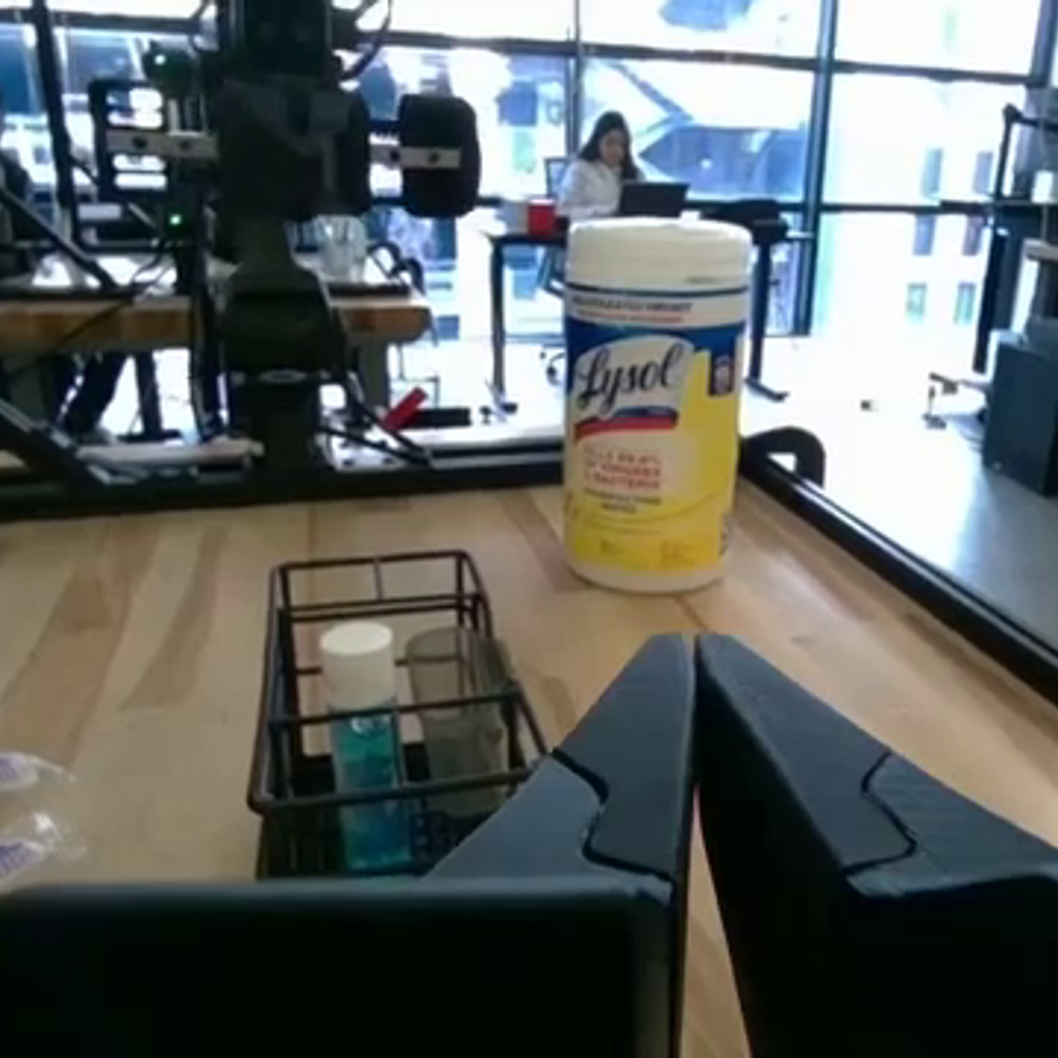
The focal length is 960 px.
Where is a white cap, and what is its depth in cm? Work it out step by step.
Pixel: (360, 645)
Edge pixels: (355, 623), (361, 705)
Span in the image = √((361 − 355)² + (705 − 623)²) = 82 px
Real span ≈ 2.7 cm
Distance from the camera = focal length × real span ÷ span in the image = 960 × 2.7 ÷ 82 = 31.6 cm
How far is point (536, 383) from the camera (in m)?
3.65
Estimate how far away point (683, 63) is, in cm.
405.4
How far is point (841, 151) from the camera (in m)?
4.31
